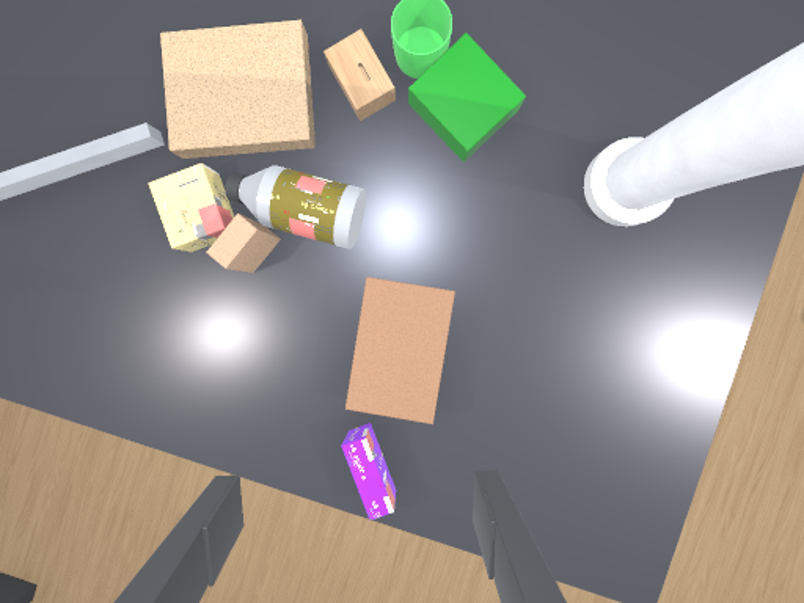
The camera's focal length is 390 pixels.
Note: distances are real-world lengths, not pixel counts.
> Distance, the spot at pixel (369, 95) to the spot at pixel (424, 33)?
3.9 inches
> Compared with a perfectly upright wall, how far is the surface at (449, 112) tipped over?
90°
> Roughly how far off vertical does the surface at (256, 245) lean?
0°
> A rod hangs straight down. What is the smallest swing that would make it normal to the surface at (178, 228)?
0°
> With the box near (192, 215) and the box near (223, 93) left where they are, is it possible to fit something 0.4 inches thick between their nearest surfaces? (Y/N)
Y
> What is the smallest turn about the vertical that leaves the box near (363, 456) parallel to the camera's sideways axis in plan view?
69°
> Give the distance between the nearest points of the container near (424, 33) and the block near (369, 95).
0.7 inches
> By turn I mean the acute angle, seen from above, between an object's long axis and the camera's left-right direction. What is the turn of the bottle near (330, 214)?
15°
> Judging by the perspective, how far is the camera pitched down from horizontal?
88°
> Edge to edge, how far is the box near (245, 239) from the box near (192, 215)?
0.6 inches
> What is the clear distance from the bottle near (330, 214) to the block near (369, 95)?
3.1 inches
